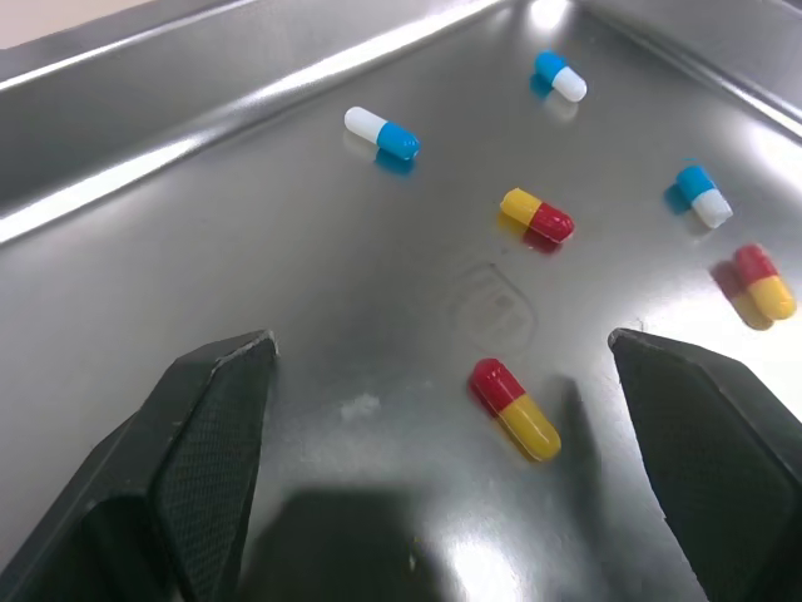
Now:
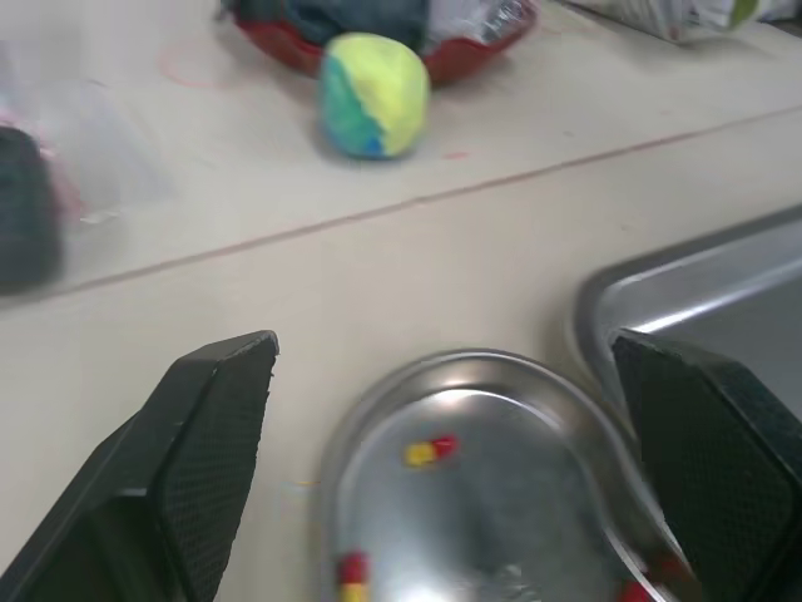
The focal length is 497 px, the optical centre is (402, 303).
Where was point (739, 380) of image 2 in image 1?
on the gripper
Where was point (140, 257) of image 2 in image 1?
out of view
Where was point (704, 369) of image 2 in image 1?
on the gripper
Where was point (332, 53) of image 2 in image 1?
out of view
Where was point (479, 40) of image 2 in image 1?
out of view
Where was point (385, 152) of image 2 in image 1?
out of view
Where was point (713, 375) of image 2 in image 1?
on the gripper
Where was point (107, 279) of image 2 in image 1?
out of view
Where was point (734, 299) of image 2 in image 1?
[164, 162]
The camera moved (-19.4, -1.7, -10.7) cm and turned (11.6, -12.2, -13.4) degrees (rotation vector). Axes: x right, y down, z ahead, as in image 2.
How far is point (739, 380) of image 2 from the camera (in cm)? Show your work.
In image 1: it moves with the camera, so can't triangulate
Depth by eye ≈ 7.0 cm
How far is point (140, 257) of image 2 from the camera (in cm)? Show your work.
In image 1: out of view, so can't triangulate
Depth by eye ≈ 23.7 cm
